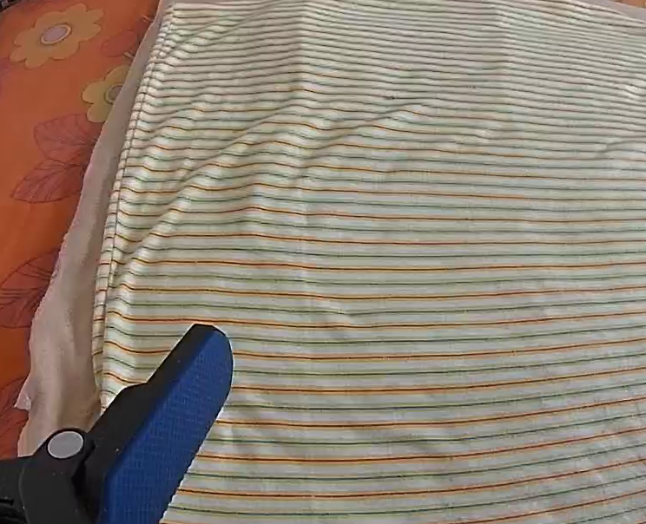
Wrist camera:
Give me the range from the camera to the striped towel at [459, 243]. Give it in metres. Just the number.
0.317
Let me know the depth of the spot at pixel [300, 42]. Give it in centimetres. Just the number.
40.4
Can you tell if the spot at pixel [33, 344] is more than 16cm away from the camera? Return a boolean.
true
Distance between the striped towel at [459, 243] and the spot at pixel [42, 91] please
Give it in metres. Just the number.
0.374
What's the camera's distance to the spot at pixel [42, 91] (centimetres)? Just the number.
41.3
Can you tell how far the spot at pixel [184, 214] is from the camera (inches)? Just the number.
12.8
